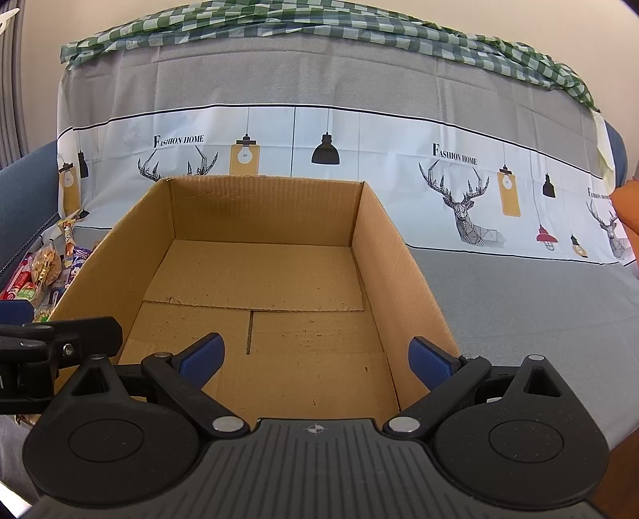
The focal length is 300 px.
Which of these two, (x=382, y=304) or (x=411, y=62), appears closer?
(x=382, y=304)

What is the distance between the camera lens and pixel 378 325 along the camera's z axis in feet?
1.025

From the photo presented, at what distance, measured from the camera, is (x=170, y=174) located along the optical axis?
551mm

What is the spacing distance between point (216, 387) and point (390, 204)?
0.480 m

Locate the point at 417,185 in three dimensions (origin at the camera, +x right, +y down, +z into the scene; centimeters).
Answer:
(21.2, -17.6, 59.0)

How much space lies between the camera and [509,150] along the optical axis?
1.960 ft

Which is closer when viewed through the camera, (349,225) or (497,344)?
(497,344)

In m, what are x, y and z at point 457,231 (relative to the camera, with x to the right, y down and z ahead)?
(0.287, -0.074, 0.560)

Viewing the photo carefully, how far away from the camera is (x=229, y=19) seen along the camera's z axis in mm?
439

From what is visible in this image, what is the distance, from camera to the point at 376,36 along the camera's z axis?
49.9 centimetres

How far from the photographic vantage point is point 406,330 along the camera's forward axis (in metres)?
0.242

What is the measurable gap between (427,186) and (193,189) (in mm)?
463

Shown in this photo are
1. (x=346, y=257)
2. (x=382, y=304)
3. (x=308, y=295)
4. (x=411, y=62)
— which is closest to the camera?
(x=382, y=304)

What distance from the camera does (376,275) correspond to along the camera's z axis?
327mm

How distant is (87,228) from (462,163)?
32.23 inches

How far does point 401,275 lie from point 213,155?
0.486 m

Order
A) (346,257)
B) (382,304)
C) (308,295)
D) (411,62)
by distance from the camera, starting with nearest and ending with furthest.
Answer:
(382,304), (308,295), (346,257), (411,62)

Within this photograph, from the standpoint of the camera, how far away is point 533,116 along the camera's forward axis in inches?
23.04

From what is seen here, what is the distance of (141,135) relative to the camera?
0.533 meters

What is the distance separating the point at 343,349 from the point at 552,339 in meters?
0.328

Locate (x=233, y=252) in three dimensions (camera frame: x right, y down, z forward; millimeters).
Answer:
(-117, -21, 406)

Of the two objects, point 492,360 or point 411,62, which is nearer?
point 492,360

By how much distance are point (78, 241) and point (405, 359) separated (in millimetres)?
572
